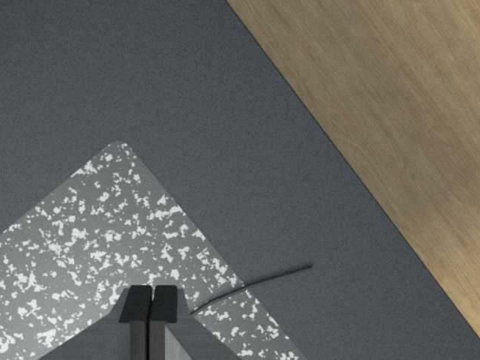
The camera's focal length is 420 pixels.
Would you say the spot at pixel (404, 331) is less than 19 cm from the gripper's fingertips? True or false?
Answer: false
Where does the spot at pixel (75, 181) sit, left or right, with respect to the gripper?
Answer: left
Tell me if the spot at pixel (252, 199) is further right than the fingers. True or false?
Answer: true
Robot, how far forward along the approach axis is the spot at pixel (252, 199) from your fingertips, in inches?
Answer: 9.3 in
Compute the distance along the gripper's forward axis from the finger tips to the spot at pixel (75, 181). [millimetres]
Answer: 231 mm
